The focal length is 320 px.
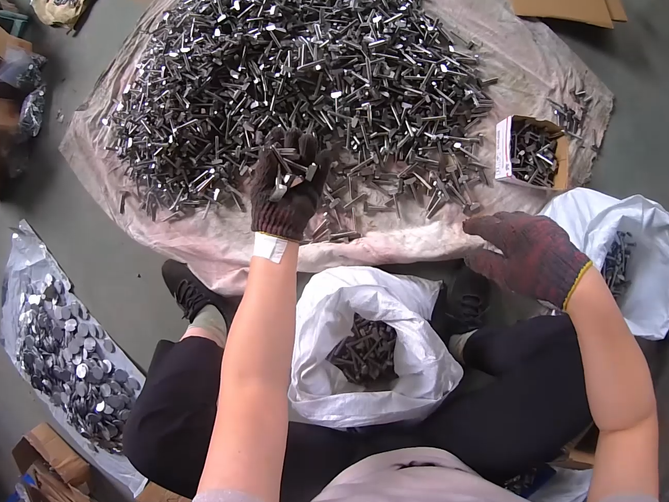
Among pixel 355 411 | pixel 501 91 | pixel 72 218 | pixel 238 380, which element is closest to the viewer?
pixel 238 380

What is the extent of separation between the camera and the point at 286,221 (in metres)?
0.39

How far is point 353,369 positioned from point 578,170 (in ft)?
2.31

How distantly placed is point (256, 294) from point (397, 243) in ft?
1.10

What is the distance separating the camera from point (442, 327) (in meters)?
0.59

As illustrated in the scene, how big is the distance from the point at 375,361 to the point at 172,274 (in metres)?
0.47

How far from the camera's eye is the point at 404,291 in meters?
0.57

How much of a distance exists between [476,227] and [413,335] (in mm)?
168

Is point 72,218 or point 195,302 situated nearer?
point 195,302

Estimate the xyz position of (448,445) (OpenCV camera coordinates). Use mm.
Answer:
(170, 284, 379)

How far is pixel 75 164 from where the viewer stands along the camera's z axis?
2.197 feet

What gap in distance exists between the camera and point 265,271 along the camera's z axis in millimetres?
368

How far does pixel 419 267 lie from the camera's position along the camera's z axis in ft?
2.04

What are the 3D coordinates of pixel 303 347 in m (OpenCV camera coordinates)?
(-0.045, 0.140, 0.442)

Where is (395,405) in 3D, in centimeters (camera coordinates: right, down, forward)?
(9.7, 24.1, 44.6)

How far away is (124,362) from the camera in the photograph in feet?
2.34

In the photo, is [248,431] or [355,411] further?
[355,411]

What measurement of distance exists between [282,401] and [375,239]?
0.38m

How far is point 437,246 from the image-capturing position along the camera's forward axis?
0.59 m

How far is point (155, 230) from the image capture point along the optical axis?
2.189 ft

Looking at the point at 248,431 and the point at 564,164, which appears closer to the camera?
the point at 248,431

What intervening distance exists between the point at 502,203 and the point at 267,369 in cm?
57.5

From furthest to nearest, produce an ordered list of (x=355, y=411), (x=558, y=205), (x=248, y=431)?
(x=558, y=205), (x=355, y=411), (x=248, y=431)
